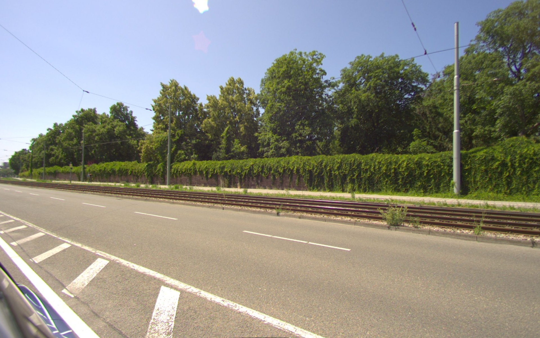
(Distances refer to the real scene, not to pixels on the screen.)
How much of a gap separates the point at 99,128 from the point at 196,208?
184 ft

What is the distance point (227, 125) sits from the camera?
39.1 metres

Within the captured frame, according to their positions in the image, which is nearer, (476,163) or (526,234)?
(526,234)

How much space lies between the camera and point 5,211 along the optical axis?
11.5 m

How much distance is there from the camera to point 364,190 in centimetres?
2071

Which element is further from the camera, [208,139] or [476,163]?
[208,139]

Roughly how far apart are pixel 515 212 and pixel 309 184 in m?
14.1

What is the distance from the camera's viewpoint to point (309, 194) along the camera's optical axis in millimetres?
20440

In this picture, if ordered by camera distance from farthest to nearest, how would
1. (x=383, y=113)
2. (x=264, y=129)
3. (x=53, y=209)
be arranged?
1. (x=264, y=129)
2. (x=383, y=113)
3. (x=53, y=209)

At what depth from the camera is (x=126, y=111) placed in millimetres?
67072

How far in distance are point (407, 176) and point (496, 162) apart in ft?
15.5

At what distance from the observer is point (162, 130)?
134ft

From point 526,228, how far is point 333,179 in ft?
46.8

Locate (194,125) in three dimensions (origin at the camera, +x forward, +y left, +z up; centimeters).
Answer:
(4037, 1030, 597)

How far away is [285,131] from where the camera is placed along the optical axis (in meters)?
29.0

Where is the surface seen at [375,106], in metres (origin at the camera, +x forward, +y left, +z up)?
(26.71, -10.44, 5.68)

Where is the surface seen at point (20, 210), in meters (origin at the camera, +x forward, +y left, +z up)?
(11.88, 10.38, -1.74)

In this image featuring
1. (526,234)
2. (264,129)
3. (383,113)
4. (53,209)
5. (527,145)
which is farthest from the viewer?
(264,129)

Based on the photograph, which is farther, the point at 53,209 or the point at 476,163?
the point at 476,163

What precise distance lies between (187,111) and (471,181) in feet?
121

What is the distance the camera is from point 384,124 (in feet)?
92.5

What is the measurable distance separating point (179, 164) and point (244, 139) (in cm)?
954

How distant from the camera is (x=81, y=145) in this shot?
65377 mm
